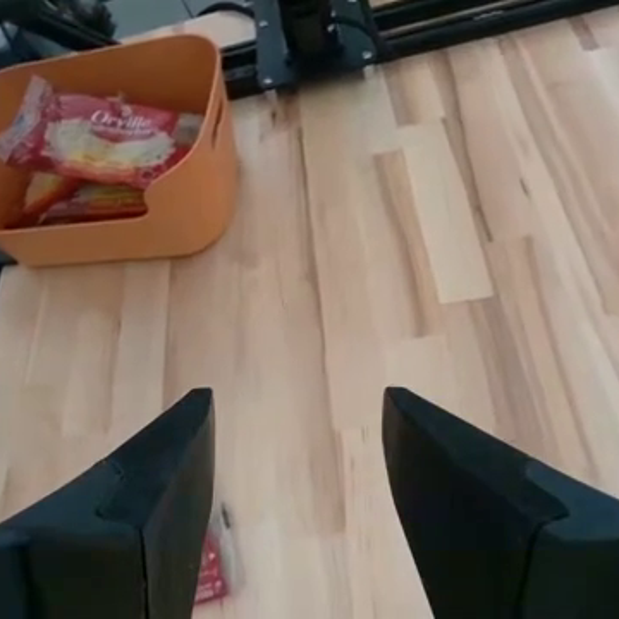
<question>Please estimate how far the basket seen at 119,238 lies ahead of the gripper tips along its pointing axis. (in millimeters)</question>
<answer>401 millimeters in the pointing direction.</answer>
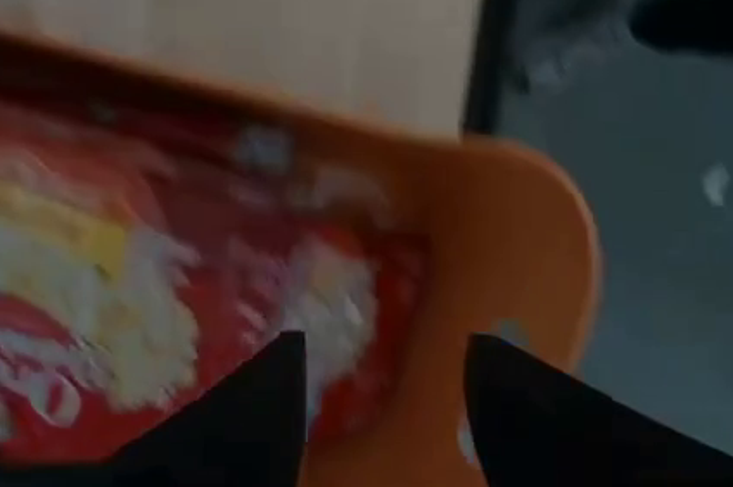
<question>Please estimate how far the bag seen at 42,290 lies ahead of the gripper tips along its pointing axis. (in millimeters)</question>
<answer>57 millimeters in the pointing direction.</answer>
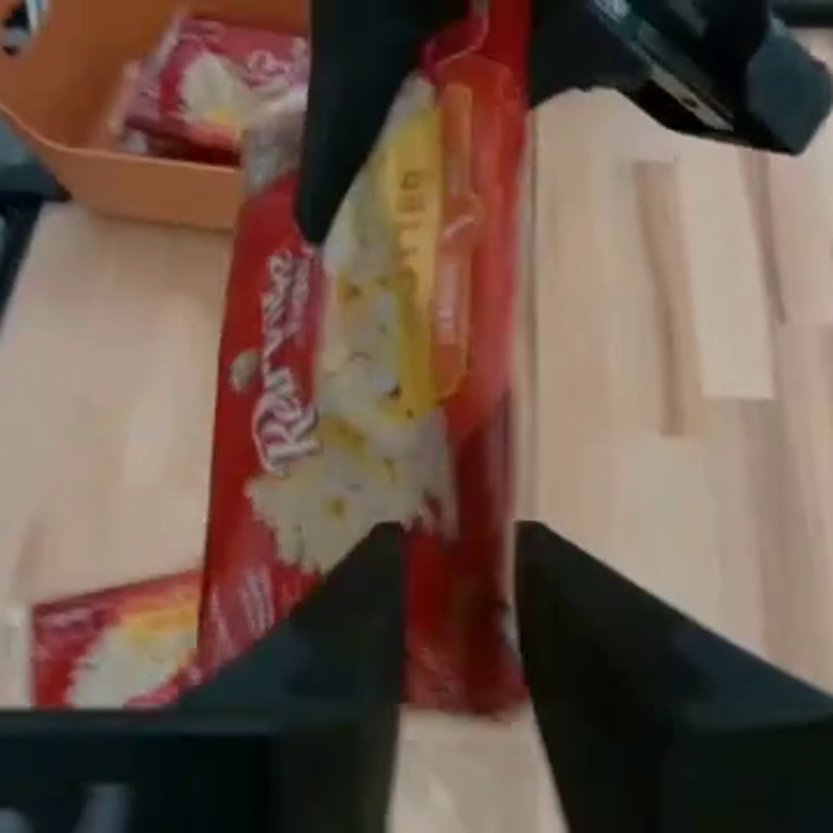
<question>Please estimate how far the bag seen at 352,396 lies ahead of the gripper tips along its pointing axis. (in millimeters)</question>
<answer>34 millimeters in the pointing direction.</answer>
